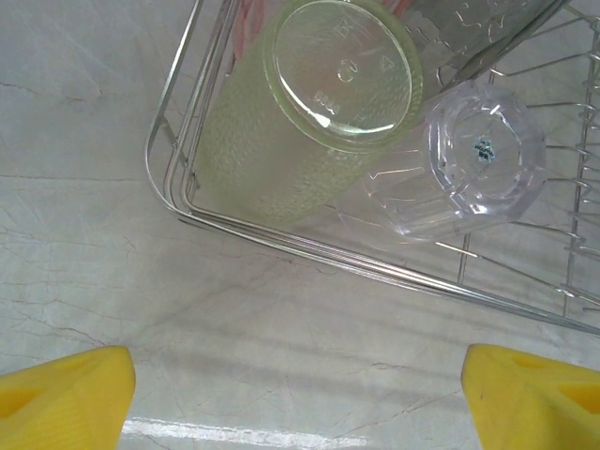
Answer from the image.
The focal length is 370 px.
Where is the rack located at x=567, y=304 left-right relative to the gripper fingers, and how far? Round it.
right by 24 centimeters
What advance is still needed to bring the fingertips level with the rack? Round it.
19 centimeters
